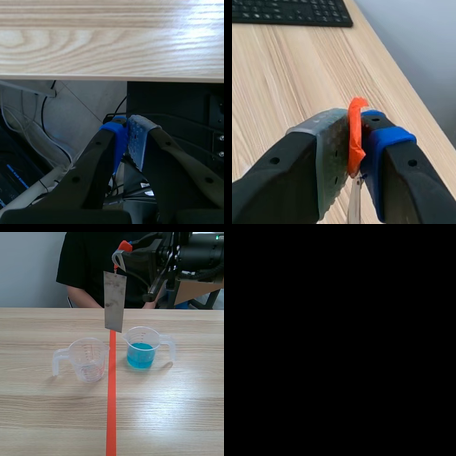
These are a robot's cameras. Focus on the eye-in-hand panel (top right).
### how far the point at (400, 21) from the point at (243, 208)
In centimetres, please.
Approx. 81.1 cm

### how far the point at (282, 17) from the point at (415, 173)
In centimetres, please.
Approx. 63.6 cm

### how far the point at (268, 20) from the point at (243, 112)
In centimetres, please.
Approx. 23.4 cm

